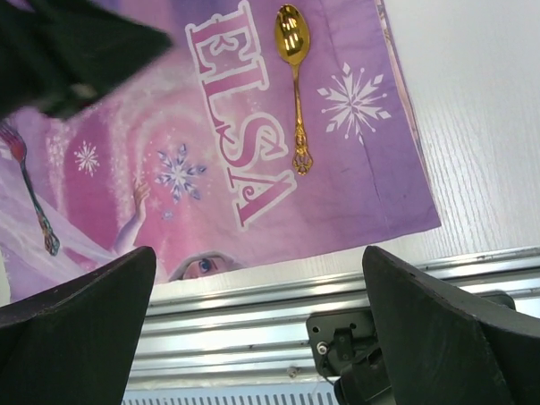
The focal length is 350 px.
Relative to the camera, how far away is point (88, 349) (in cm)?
9.1

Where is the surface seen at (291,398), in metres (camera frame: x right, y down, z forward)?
(0.025, 0.225, 0.398)

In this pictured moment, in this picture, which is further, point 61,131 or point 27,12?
point 61,131

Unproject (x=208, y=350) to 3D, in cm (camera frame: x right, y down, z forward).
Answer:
(-7.5, 18.2, 42.6)

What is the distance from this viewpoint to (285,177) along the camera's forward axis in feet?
1.214

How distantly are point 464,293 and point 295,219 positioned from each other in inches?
11.02

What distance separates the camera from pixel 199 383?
1.420ft

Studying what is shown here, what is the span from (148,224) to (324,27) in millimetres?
293

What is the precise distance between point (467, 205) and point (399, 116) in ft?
0.342

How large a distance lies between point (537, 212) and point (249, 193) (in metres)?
0.272

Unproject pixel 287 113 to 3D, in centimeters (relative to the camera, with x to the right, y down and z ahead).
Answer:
(1.8, -9.1, 36.0)

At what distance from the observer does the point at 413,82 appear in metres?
0.326

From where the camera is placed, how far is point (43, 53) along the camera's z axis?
8.00 inches

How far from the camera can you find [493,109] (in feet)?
1.023

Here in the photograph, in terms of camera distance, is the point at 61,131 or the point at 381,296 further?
the point at 61,131

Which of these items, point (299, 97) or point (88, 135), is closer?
point (299, 97)

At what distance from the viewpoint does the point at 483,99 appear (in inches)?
12.31

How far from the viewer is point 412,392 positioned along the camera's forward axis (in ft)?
0.330

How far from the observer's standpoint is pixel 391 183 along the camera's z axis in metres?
0.341

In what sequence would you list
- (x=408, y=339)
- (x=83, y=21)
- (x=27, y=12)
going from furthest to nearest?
1. (x=83, y=21)
2. (x=27, y=12)
3. (x=408, y=339)

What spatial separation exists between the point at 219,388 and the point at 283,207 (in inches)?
9.46

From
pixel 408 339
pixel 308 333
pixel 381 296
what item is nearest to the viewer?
pixel 408 339

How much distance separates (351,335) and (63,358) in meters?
0.337
